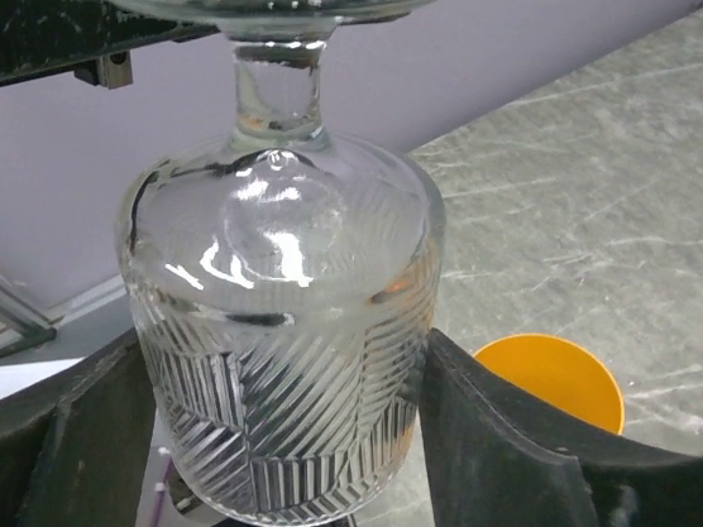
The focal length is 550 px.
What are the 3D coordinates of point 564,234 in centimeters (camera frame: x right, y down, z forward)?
(20.1, -2.8, 53.7)

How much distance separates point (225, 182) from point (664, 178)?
0.55 metres

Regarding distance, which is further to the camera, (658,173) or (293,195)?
(658,173)

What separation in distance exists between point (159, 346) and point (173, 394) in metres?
0.01

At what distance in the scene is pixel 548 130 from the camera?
2.029 feet

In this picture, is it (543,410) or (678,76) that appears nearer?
(543,410)

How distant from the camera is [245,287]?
0.301ft

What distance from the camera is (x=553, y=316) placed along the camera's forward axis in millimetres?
492

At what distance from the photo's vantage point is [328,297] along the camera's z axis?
9.4 centimetres

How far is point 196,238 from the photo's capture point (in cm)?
9.5

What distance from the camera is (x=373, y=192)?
0.10 metres

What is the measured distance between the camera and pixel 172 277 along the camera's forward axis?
93 mm

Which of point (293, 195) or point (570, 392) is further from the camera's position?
point (570, 392)

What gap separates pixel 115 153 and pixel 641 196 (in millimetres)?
527

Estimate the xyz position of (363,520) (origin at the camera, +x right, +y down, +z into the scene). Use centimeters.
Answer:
(0.9, 20.5, 43.7)

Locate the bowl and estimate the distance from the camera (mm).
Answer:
(285, 335), 96 mm

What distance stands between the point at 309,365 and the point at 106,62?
11.2 cm

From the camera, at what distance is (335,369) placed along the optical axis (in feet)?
0.34
